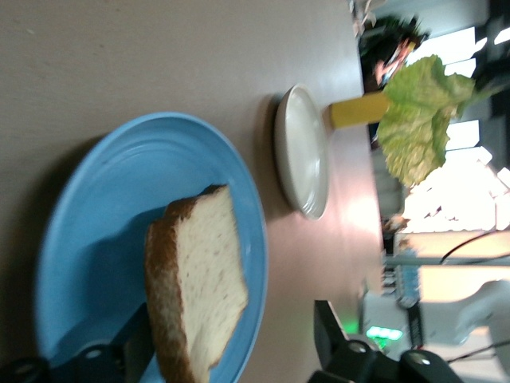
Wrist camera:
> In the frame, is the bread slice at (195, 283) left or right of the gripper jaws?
Left
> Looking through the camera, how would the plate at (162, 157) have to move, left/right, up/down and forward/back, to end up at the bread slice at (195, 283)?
Right: 3.6 cm; down: 6.6 cm; back: 6.6 cm
